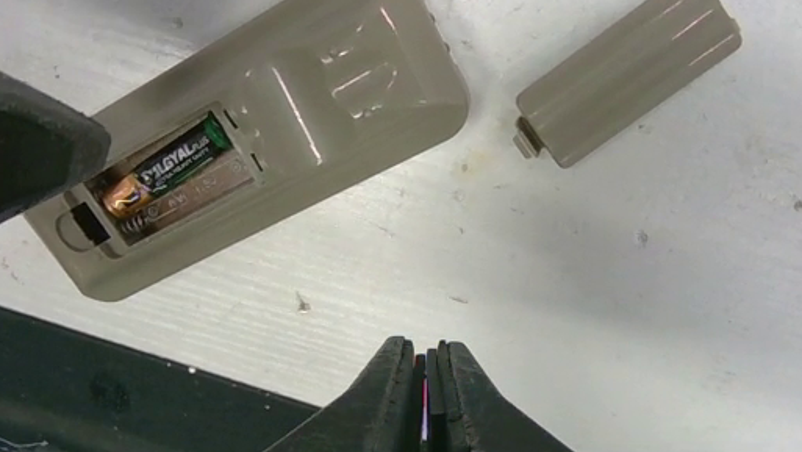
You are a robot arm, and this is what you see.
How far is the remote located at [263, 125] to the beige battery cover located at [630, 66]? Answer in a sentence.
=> The distance separating the remote located at [263, 125] and the beige battery cover located at [630, 66] is roughly 3.7 inches.
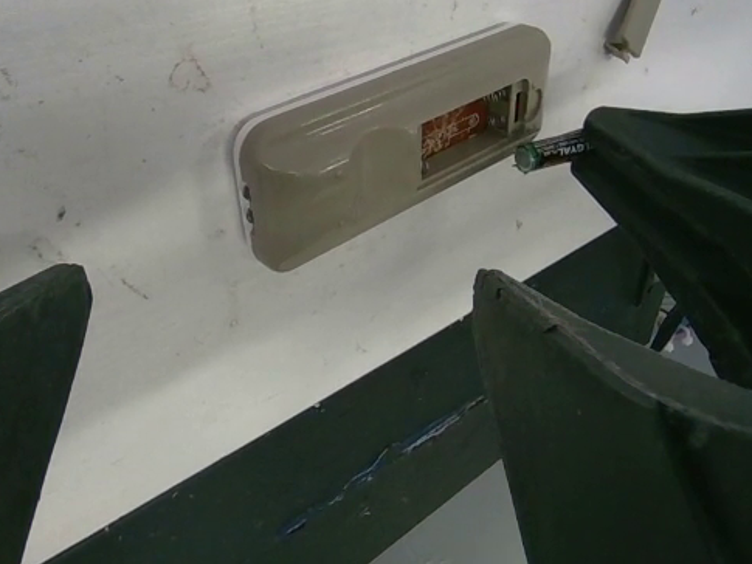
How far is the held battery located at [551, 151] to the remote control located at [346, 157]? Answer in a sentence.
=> The distance separating the held battery located at [551, 151] and the remote control located at [346, 157] is roughly 3.0 inches.
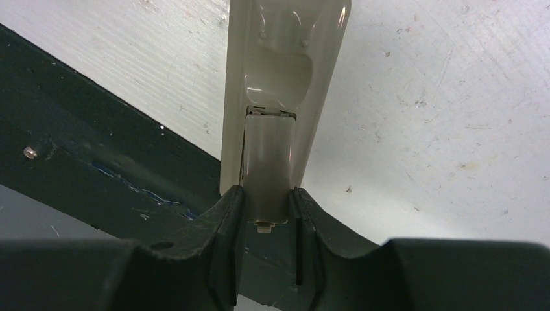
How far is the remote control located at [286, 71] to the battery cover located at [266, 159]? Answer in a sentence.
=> The distance separating the remote control located at [286, 71] and the battery cover located at [266, 159] is roughly 1.6 inches.
